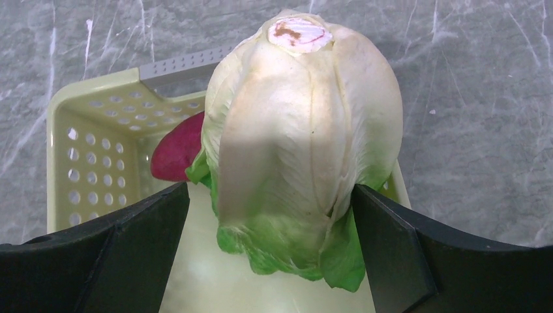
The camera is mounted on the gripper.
For this photo, is pixel (311, 287) or pixel (405, 15) closer to the camera? Tell me briefly.
Pixel (311, 287) is closer.
Please report the distance between the lens and pixel (165, 16). Tell me briefly.
Its depth is about 11.3 inches.
Depth-wise, which is further back, pixel (286, 15) or pixel (147, 127)? Tell me briefly.
Pixel (147, 127) is further away.
Can you tell if pixel (515, 242) is more than 3.5 inches away from the camera? Answer yes or no.
Yes.
